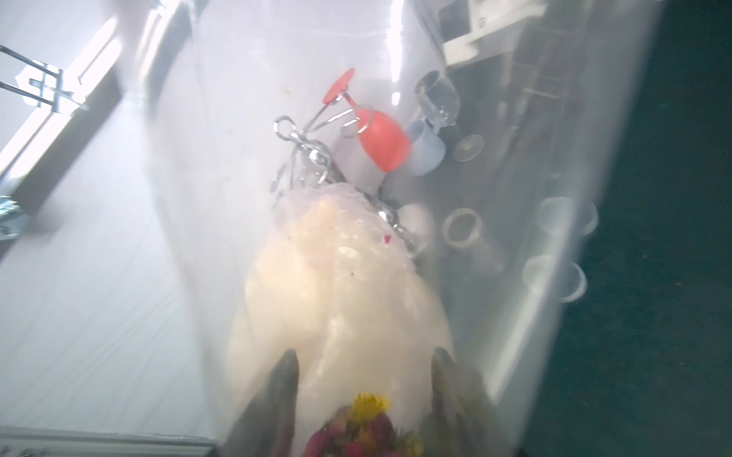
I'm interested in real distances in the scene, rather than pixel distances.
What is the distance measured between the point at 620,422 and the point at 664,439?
0.089 feet

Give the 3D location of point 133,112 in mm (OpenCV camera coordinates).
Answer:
(-398, -176, 446)

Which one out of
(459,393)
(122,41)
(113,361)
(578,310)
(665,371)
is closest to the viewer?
(459,393)

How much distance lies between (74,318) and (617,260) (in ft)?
2.752

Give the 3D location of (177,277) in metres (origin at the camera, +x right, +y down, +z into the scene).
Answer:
(-0.381, 0.110, 0.529)

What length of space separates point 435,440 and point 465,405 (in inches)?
3.94

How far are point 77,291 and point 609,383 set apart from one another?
2.564 ft

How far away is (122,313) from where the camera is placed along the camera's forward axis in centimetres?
49.2

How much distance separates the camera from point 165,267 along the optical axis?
516mm

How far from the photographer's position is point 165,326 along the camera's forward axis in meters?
0.535

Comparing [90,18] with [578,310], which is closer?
[578,310]

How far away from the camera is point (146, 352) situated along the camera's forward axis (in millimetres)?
526

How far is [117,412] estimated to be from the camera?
51.8cm

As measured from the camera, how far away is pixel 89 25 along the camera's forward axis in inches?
15.41

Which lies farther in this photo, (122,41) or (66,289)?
(66,289)

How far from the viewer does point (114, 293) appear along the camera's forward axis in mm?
481

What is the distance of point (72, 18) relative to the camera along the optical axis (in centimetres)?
38.2
